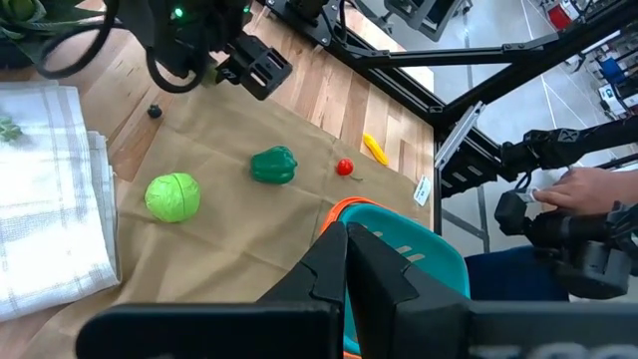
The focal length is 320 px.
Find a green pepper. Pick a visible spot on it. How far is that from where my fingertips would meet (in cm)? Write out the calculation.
Where the fingertips would meet: pixel (351, 238), depth ≈ 11.0 cm
Green pepper: pixel (273, 164), depth ≈ 39.3 cm
Ahead = object depth − fingertip depth = 39.3 − 11.0 = 28.3 cm
Right of the fingertips ≈ -6.8 cm
Down from the fingertips ≈ -4.1 cm
Distance = √(ahead² + right² + down²) = √(28.3² + (-6.8)² + (-4.1)²) = 29.4 cm
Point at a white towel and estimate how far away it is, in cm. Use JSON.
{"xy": [56, 268], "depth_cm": 25.4}
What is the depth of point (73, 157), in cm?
29.1
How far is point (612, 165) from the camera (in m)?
3.46
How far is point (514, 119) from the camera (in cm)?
300.4
